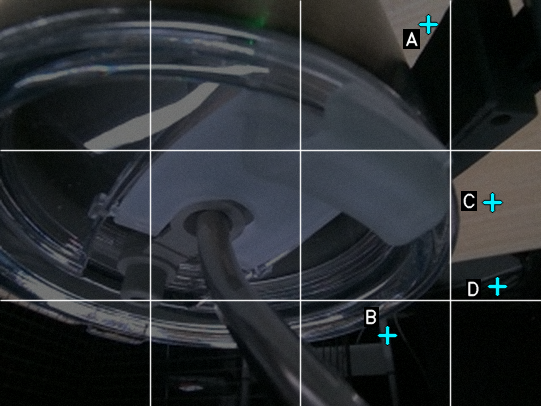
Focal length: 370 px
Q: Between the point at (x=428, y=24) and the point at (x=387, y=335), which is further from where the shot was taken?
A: The point at (x=387, y=335)
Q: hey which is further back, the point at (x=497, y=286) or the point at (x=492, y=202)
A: The point at (x=497, y=286)
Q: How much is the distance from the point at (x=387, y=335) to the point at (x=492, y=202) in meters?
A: 1.73 m
